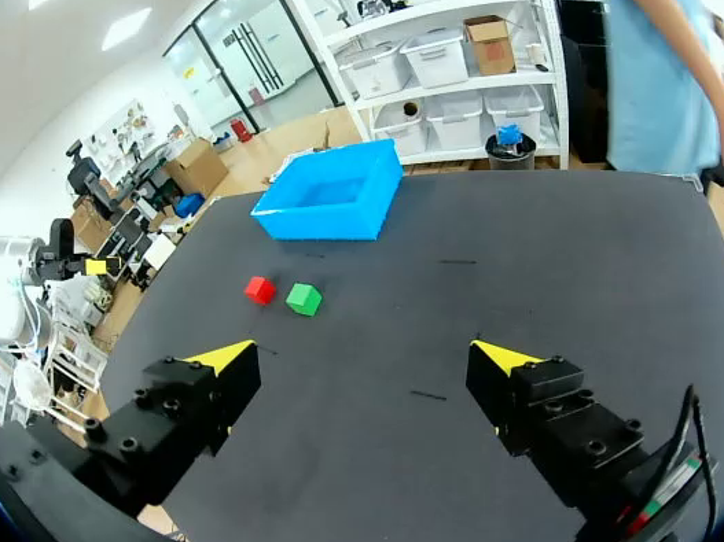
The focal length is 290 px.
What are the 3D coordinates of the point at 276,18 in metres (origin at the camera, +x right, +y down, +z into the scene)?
(-1.088, -2.990, 2.384)

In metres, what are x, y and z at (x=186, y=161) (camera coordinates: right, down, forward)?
(-2.061, -1.217, 2.747)

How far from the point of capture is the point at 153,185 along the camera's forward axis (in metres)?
2.964

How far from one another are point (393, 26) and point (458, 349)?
186.1 centimetres

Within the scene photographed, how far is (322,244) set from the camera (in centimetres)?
45.6

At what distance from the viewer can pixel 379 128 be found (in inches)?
60.88

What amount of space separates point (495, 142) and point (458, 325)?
1.276 meters

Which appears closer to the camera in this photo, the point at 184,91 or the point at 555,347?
the point at 555,347

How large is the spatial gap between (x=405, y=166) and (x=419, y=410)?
1.686 meters

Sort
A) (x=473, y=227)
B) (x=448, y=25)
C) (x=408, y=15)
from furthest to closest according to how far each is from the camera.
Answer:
(x=448, y=25) → (x=408, y=15) → (x=473, y=227)

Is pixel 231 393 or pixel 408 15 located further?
pixel 408 15

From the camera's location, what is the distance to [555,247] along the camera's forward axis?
28.2 centimetres

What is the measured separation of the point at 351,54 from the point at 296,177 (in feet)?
4.118

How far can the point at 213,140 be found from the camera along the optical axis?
3.854 meters

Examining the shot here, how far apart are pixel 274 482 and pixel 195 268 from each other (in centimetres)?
50.3

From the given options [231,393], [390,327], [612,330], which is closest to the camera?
[231,393]

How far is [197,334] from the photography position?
1.470ft

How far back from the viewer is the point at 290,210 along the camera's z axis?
426 mm

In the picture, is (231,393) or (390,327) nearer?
(231,393)

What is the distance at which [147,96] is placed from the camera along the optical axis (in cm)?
298.0

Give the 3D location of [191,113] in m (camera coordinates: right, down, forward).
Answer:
(-2.823, -2.477, 3.611)

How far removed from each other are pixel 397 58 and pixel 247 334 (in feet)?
4.536

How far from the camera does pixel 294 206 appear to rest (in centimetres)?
55.6
